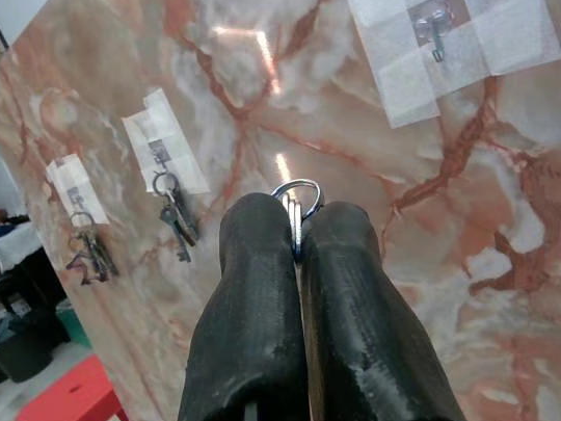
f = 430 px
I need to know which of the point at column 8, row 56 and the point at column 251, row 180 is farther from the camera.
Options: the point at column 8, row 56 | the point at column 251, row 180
the point at column 8, row 56
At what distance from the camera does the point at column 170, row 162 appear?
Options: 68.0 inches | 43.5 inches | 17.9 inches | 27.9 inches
17.9 inches
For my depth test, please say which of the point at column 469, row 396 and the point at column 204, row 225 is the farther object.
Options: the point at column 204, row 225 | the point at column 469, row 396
the point at column 204, row 225
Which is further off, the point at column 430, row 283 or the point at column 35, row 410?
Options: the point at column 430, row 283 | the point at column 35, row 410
the point at column 35, row 410
